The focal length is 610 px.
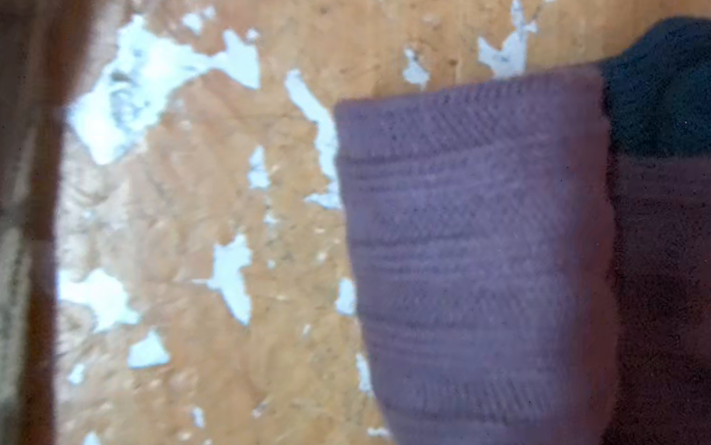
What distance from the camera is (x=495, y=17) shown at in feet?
0.336

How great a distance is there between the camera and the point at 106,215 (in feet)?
0.368

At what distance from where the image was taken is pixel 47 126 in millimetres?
109

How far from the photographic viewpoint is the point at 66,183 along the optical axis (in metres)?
0.111

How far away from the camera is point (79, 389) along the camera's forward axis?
11.9 centimetres

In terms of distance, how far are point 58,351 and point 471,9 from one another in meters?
0.088

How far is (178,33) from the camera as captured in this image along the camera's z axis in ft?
0.344

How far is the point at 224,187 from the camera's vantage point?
0.363 ft

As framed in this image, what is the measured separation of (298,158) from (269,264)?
0.018m

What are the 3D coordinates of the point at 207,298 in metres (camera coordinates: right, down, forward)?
(-0.024, 0.011, 0.115)

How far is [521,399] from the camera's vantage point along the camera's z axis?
0.265 feet

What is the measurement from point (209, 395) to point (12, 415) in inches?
1.12

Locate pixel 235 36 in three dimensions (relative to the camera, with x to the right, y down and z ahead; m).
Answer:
(-0.019, -0.029, 0.105)

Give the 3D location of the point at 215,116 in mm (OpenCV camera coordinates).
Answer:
(-22, -17, 108)

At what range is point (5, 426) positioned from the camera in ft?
0.370
